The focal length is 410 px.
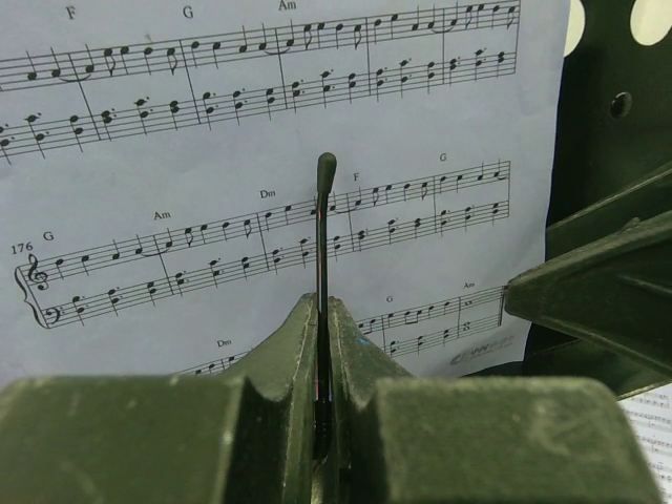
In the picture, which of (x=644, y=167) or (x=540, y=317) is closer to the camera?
(x=540, y=317)

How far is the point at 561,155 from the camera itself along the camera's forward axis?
0.579ft

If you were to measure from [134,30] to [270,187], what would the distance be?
5.8cm

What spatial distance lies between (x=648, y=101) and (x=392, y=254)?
0.124m

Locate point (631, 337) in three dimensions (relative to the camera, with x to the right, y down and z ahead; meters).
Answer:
(0.094, 0.026, 0.126)

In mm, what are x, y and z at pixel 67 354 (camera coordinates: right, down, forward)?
(-89, 34, 138)

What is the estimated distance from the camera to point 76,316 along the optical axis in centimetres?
13.7

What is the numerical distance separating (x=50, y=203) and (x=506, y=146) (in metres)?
0.157

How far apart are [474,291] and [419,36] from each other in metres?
0.098

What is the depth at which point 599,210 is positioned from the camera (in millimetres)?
162

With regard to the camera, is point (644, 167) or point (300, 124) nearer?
point (300, 124)

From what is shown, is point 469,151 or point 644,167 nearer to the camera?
point 469,151

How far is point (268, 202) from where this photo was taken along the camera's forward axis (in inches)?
5.34

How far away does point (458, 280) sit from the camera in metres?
0.164

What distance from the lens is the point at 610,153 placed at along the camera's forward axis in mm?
175

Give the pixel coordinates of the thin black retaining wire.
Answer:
[323,210]

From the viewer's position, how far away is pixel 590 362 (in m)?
0.199

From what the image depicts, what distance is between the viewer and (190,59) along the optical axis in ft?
0.400
